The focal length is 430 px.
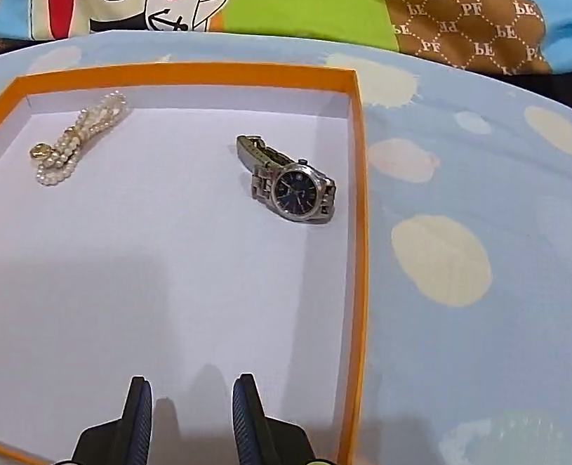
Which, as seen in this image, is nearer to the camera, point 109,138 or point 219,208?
point 219,208

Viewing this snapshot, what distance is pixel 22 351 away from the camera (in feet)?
0.466

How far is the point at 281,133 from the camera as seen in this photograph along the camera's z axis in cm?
22.8

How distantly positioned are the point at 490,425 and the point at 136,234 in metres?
0.162

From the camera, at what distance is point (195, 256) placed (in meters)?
0.174

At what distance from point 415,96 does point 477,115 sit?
0.042 m

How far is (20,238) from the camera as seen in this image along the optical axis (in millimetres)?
179

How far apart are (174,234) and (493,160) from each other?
0.178 metres

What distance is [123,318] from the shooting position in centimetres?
15.5

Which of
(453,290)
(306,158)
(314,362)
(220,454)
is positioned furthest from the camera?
(306,158)

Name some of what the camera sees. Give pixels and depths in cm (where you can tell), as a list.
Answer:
- orange-rimmed tray (361, 263): 15.3 cm
- pearl bracelet (77, 140)
- dark dial (291, 182): 18.3 cm

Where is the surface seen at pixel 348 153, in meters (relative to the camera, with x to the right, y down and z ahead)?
(0.032, -0.040, 0.218)

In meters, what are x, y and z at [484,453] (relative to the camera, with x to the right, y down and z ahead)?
(0.073, 0.071, 0.125)

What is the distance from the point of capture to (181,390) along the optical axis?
0.137 m

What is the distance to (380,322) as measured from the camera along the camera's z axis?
158mm

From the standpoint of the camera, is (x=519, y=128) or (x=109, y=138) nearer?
(x=109, y=138)

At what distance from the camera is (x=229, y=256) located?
0.573 feet

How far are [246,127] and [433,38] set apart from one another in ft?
0.750
